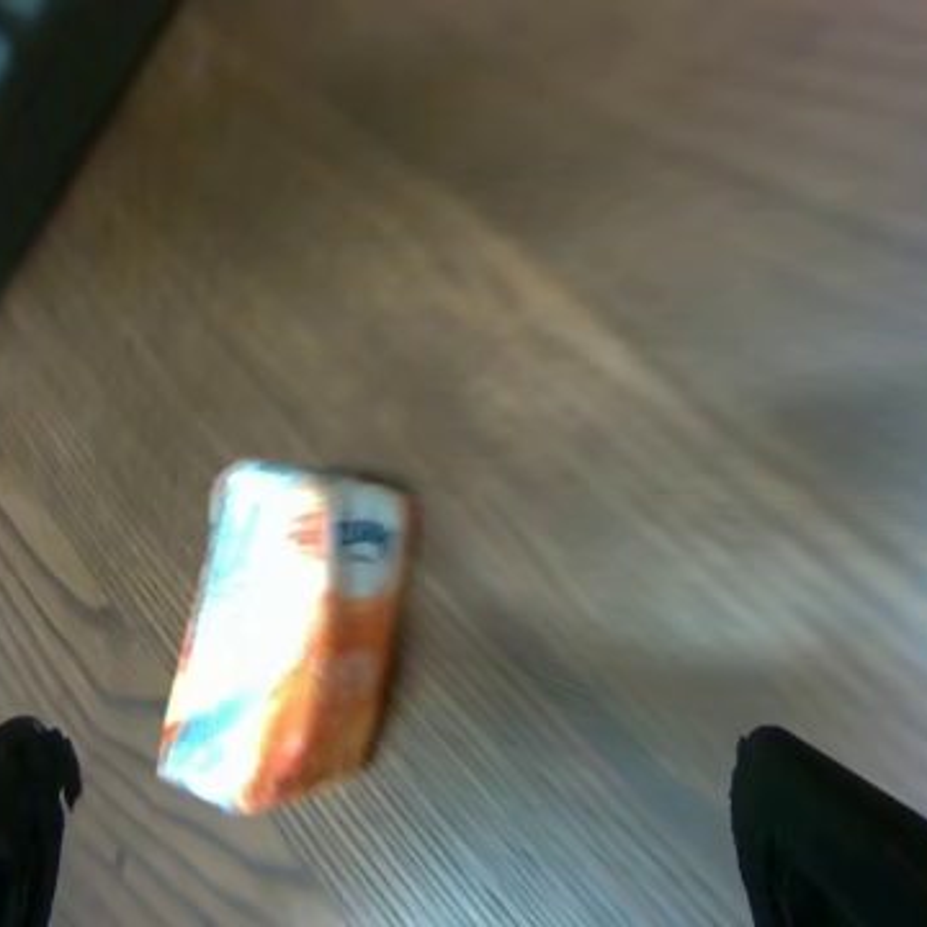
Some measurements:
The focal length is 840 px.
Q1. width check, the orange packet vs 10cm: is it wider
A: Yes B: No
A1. B

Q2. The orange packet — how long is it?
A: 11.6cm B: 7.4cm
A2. B

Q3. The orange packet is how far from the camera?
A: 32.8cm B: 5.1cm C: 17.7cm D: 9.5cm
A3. C

